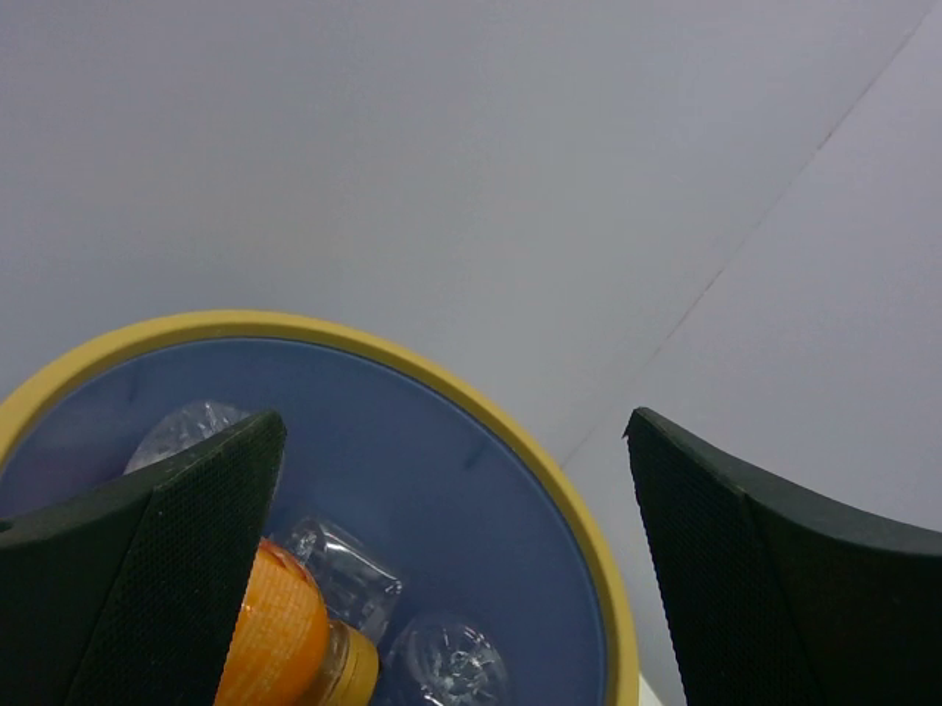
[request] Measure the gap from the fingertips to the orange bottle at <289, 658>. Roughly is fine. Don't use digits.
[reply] Ten centimetres
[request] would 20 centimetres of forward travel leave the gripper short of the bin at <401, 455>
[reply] No
